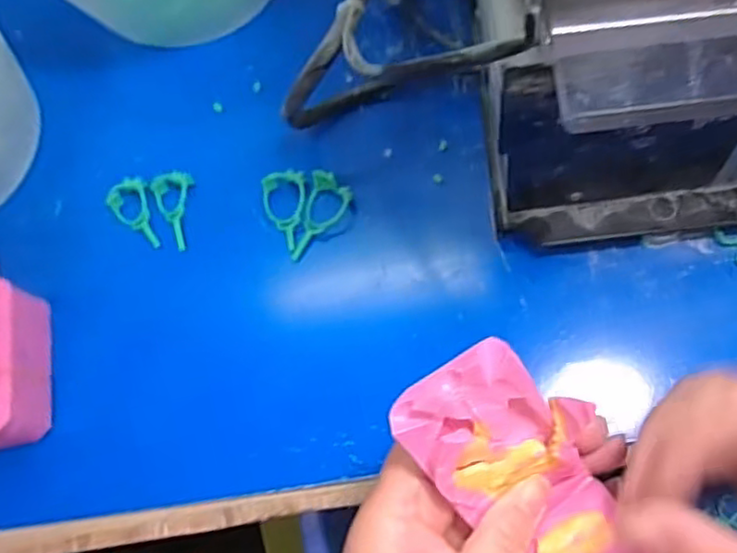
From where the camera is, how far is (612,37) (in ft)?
0.56

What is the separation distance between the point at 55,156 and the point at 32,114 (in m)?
0.02

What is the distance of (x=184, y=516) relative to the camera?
1.007 feet

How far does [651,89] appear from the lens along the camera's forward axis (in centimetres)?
16.4

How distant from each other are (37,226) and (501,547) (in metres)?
0.29

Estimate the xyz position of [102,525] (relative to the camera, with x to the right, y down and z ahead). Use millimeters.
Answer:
(-116, 114, 309)

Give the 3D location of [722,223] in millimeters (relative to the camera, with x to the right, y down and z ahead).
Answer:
(172, -26, 294)

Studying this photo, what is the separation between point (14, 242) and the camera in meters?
0.37

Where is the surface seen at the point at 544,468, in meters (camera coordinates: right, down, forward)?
(0.063, 0.067, 0.215)

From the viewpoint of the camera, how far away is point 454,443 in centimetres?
20.0

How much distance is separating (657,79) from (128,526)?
28.5 centimetres

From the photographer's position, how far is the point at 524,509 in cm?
21.1

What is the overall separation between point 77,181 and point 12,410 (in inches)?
4.98

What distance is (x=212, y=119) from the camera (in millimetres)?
380

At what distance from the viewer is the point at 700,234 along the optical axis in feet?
0.98

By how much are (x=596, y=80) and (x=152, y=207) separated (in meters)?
0.26

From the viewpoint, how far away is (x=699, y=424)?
168 mm
